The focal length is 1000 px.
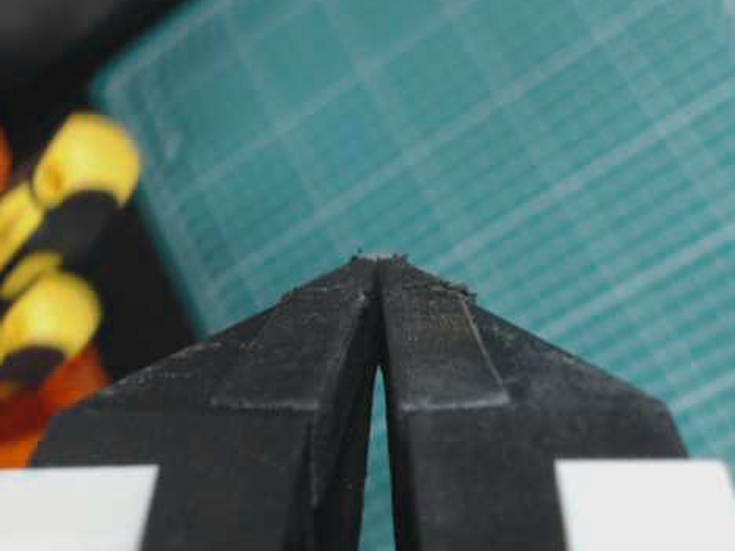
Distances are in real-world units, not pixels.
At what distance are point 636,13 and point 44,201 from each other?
263mm

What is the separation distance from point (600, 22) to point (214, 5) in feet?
0.675

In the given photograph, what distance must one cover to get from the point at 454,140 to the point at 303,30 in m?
0.103

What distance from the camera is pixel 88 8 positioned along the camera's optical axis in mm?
532

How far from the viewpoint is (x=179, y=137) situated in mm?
519

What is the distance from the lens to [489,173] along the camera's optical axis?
0.443 m

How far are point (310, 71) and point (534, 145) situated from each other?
124 mm

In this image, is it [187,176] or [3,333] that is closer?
[3,333]

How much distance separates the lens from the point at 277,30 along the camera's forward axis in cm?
50.1

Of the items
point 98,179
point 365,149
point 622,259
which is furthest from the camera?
point 365,149

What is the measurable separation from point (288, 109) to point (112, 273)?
13.0cm

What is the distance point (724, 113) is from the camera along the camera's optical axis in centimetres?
40.2

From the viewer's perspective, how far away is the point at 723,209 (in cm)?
39.8

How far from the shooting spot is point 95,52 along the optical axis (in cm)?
54.4

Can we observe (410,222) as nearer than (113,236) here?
Yes

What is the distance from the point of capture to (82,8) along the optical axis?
53.4 centimetres

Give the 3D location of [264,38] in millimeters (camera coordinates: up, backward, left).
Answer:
(120, -504, 52)

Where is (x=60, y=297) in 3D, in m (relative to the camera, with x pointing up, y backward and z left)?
(-0.007, -0.307, 0.093)

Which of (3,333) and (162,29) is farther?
(162,29)

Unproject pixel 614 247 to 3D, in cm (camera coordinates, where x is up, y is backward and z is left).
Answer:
(1.2, -41.5, -10.3)

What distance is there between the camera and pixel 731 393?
0.390 m

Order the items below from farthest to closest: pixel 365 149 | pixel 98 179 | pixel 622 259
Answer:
pixel 365 149 > pixel 622 259 > pixel 98 179

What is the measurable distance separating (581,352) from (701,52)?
0.135 meters
